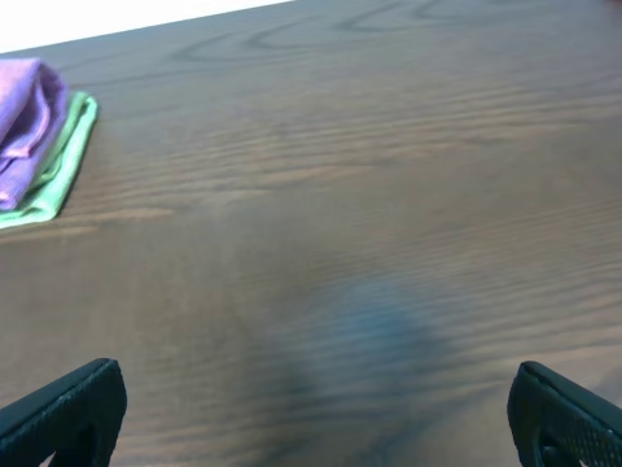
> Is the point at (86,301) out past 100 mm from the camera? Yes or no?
yes
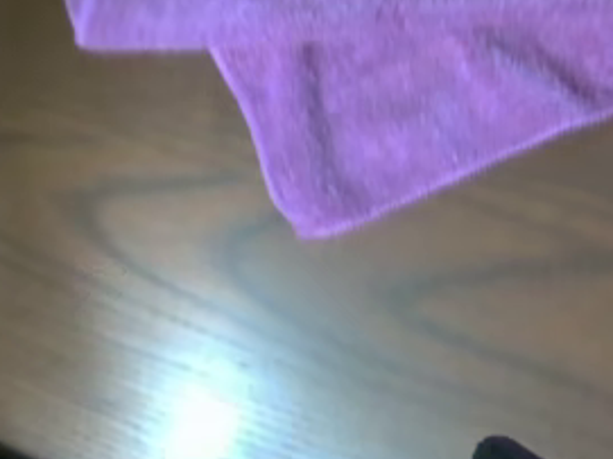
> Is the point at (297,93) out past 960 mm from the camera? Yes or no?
no
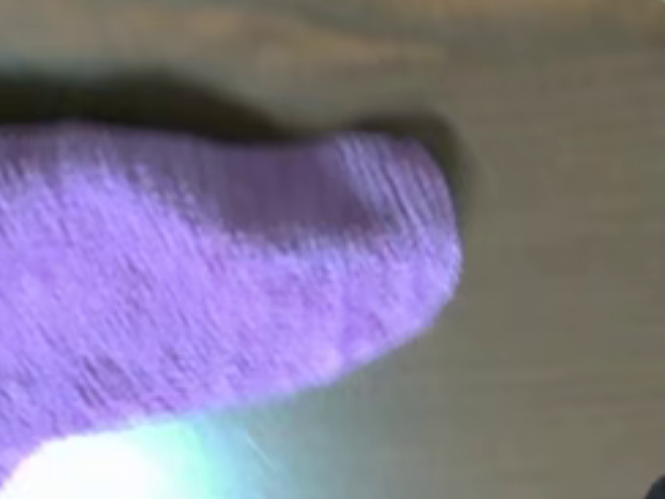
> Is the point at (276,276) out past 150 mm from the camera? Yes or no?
yes
